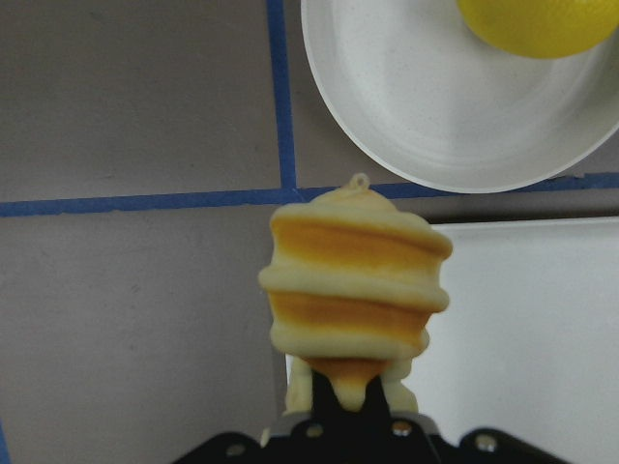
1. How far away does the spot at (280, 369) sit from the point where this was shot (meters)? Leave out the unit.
0.322
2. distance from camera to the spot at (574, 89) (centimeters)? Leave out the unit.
26.3
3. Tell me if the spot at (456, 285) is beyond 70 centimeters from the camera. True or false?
false
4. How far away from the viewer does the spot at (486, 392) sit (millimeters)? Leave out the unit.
319
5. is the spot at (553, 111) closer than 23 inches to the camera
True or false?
true
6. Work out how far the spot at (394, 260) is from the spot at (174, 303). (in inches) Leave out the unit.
8.6
